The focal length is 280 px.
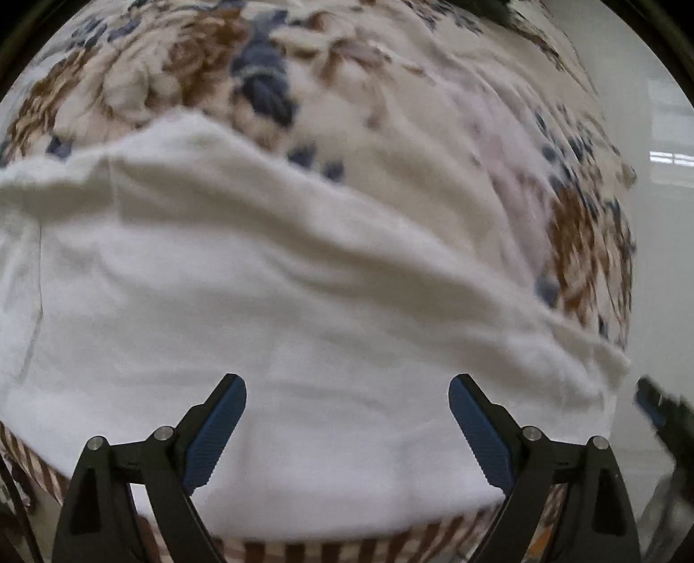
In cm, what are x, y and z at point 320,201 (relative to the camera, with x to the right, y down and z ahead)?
(-1.4, -4.2, 14.0)

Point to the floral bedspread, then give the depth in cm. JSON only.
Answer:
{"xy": [388, 97], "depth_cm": 16.0}

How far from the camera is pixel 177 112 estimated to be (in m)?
0.128

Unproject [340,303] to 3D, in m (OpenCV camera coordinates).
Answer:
(-0.003, 0.012, 0.141)

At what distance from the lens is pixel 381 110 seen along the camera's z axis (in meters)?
0.158

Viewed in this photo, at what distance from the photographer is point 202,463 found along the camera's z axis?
62mm

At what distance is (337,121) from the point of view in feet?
0.494

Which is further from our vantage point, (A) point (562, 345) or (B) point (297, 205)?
(A) point (562, 345)

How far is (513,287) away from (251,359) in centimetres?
17.5

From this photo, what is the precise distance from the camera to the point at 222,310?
5.00 inches

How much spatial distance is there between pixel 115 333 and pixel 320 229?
0.130m

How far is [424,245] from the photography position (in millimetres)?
153

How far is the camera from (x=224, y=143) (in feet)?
0.405

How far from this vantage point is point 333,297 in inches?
5.53

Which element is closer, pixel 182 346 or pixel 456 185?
pixel 182 346

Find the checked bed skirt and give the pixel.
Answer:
(298, 554)

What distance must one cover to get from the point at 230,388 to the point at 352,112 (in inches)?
6.62

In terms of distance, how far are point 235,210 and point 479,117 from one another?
20.0 centimetres
